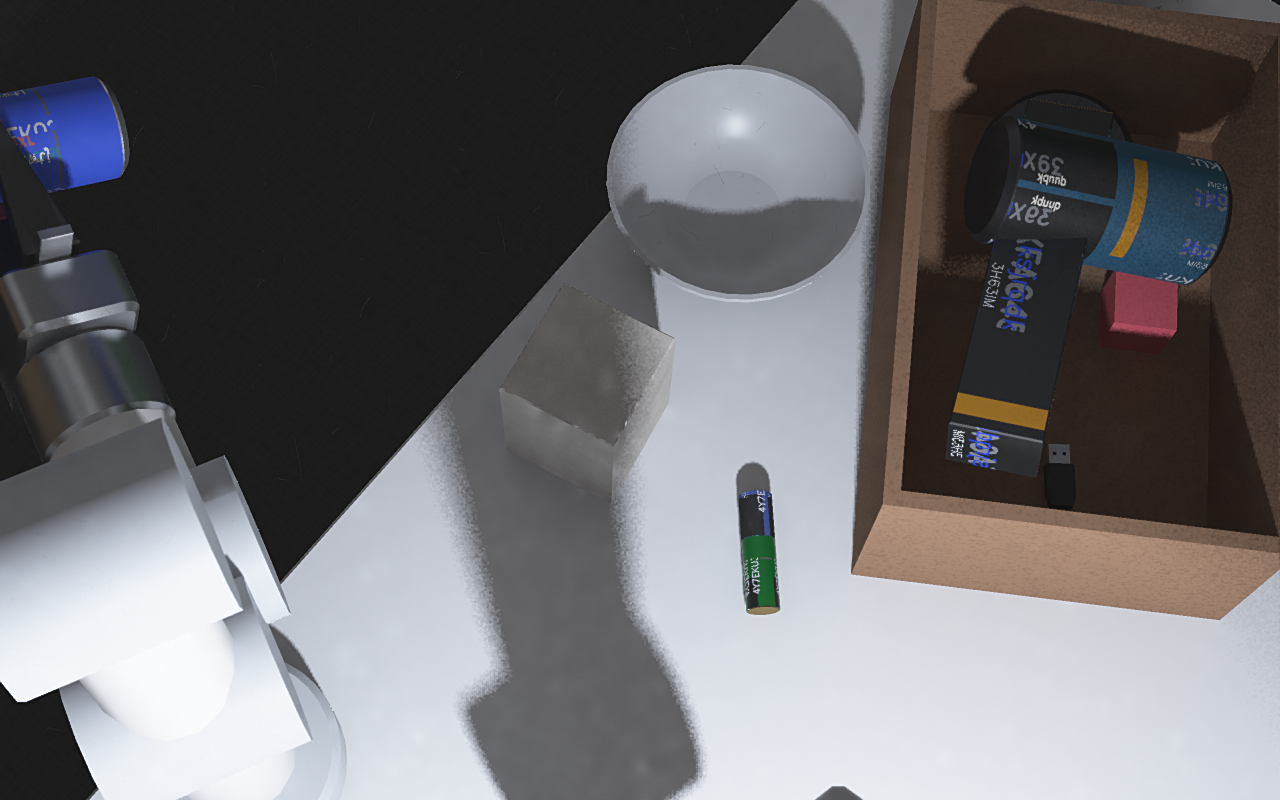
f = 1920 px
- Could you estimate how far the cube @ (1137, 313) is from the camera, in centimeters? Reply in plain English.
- It's 105.9 cm away.
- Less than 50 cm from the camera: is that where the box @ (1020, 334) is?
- no
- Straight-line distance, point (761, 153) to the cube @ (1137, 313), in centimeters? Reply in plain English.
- Looks like 23.4 cm.
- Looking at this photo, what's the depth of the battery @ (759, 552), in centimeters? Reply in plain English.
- 102.3 cm, roughly.
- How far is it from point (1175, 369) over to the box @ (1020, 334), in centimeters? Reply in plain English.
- It's about 18.5 cm.
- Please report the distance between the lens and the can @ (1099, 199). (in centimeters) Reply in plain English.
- Somewhere near 95.8 cm.
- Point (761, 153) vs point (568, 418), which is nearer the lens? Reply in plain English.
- It looks like point (568, 418) is nearer.
